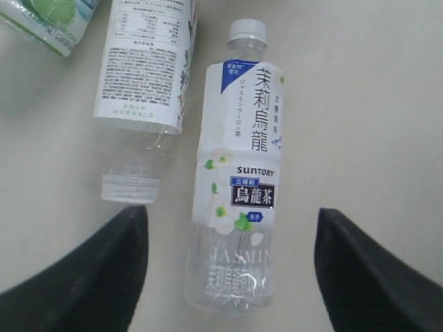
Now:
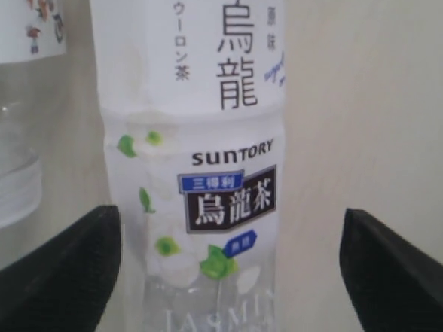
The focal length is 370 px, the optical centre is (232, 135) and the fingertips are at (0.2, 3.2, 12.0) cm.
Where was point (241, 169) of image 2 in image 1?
[258, 178]
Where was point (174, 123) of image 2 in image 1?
[232, 153]
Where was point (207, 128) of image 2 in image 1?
[245, 156]
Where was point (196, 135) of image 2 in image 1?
[240, 159]
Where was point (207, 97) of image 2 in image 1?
[246, 144]
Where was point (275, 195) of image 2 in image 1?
[273, 201]
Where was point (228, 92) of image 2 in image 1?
[255, 143]
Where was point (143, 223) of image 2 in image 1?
[211, 199]
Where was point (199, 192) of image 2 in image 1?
[238, 185]
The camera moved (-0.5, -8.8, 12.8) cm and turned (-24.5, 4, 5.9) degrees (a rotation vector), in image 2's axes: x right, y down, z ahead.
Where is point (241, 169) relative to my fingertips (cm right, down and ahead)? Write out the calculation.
In image 1: (258, 178)
Lens distortion: small
With the camera's turn undone = (258, 178) rotated by (24.5, -4, -5.9) degrees = (228, 14)
Shift in y = 14 − 169 = -155 px
Pixels from centre = 14 − 135 = -121 px
Depth = (focal length × move down − pixels from centre × move ahead) ÷ shift = (370 × (-8.8) − (-121) × 12.8) ÷ (-155) = (-3256 − (-1548.8)) ÷ (-155) = -1707.2 ÷ (-155) = 11.0 cm
Right of the camera = (x − centre x) × depth ÷ focal length = (241 − 232) × 11.0 ÷ 370 = 0.3 cm
Down from the camera = (y − centre y) × depth ÷ focal length = (169 − 135) × 11.0 ÷ 370 = 1.0 cm
From the fingertips = (right, down, depth) − fingertips = (0.3, 1.0, 11.0) − (0.2, 3.2, 12.0) = (0.1, -2.2, -1.0) cm
Would the fingertips close on that exact spot? no
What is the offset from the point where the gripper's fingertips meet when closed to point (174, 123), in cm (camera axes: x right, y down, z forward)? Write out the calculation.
In image 1: (232, 153)
Lens distortion: small
With the camera's turn undone = (232, 153) rotated by (24.5, -4, -5.9) degrees = (198, -11)
Shift in y = -11 − 123 = -134 px
Pixels from centre = -11 − 135 = -146 px
Depth = (focal length × move down − pixels from centre × move ahead) ÷ shift = (370 × (-8.8) − (-146) × 12.8) ÷ (-134) = (-3256 − (-1868.8)) ÷ (-134) = -1387.2 ÷ (-134) = 10.4 cm
Right of the camera = (x − centre x) × depth ÷ focal length = (174 − 232) × 10.4 ÷ 370 = -1.6 cm
Down from the camera = (y − centre y) × depth ÷ focal length = (123 − 135) × 10.4 ÷ 370 = -0.3 cm
From the fingertips = (right, down, depth) − fingertips = (-1.6, -0.3, 10.4) − (0.2, 3.2, 12.0) = (-1.8, -3.5, -1.6) cm
Would the fingertips close on that exact spot? no
